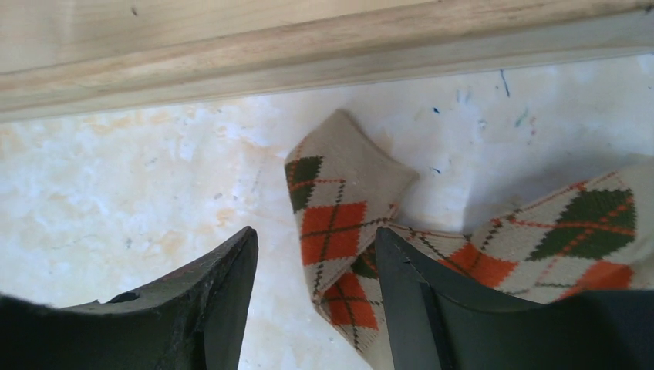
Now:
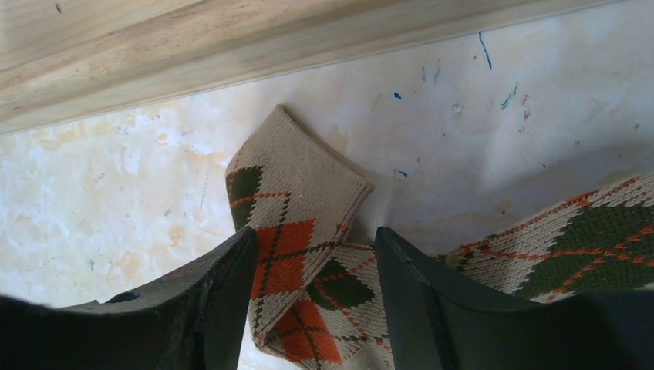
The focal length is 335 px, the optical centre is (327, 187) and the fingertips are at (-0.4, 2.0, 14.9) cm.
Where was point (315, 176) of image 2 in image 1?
[366, 168]
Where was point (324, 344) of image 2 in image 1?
[360, 312]
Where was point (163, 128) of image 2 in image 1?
[223, 122]
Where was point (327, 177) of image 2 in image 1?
[377, 169]
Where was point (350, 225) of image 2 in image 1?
[399, 206]
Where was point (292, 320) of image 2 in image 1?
[335, 289]
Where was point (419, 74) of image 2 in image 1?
[454, 95]
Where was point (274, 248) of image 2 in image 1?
[332, 223]
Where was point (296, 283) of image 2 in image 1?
[352, 250]
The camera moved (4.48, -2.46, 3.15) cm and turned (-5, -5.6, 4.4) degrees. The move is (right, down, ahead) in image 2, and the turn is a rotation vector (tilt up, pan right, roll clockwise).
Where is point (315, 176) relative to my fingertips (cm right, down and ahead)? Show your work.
Match in image 1: (366, 168)
Lens distortion: small
With the camera's turn undone = (366, 168) rotated by (5, 5.6, -4.4) degrees = (397, 134)
Disparity in x = 397 - 315 = 82 px
Pixels from centre = 397 - 327 = 70 px
Depth = (focal length × move right - pixels from centre × move ahead) / disparity = (335 × 4.48 - 70 × 3.15) / 82 = (1500.8 - 220.5) / 82 = 1280.3 / 82 = 15.6 cm
Right of the camera = (x - centre x) × depth / focal length = (315 - 327) × 15.6 / 335 = -0.6 cm
Down from the camera = (y - centre y) × depth / focal length = (176 - 187) × 15.6 / 335 = -0.5 cm
From the fingertips = (right, down, depth) - fingertips = (-0.6, -0.5, 15.6) - (-0.4, 2.0, 14.9) = (-0.2, -2.5, 0.7) cm
Between the fingers? no
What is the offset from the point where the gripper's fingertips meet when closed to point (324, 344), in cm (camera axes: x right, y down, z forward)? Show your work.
Match in image 1: (360, 312)
Lens distortion: small
With the camera's turn undone = (360, 312) rotated by (5, 5.6, -4.4) degrees = (400, 277)
Disparity in x = 400 - 324 = 76 px
Pixels from centre = 400 - 327 = 73 px
Depth = (focal length × move right - pixels from centre × move ahead) / disparity = (335 × 4.48 - 73 × 3.15) / 76 = (1500.8 - 229.95) / 76 = 1270.85 / 76 = 16.7 cm
Right of the camera = (x - centre x) × depth / focal length = (324 - 327) × 16.7 / 335 = -0.1 cm
Down from the camera = (y - centre y) × depth / focal length = (344 - 187) × 16.7 / 335 = 7.8 cm
From the fingertips = (right, down, depth) - fingertips = (-0.1, 7.8, 16.7) - (-0.4, 2.0, 14.9) = (0.3, 5.8, 1.8) cm
Between the fingers? no
